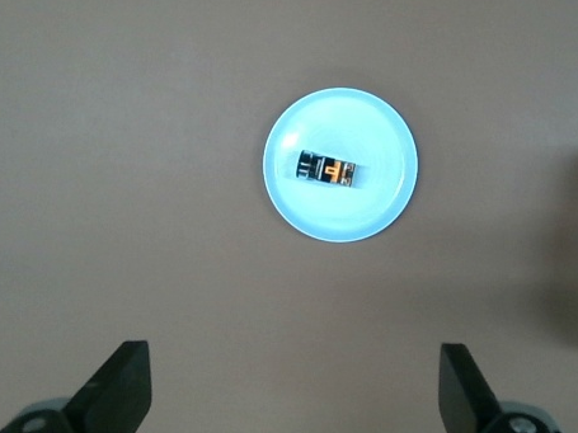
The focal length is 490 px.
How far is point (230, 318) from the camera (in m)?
0.620
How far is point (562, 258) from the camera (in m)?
0.611
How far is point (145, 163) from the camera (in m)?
0.614
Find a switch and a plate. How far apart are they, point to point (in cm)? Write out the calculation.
Switch: at (328, 169), depth ≈ 57.3 cm
Plate: at (346, 219), depth ≈ 61.0 cm
Gap in the image plane ≈ 6.4 cm
Depth gap = 61.0 − 57.3 = 3.7 cm
Total distance = √(gap in the image plane² + depth gap²) = √(6.4² + 3.7²) = 7.4 cm
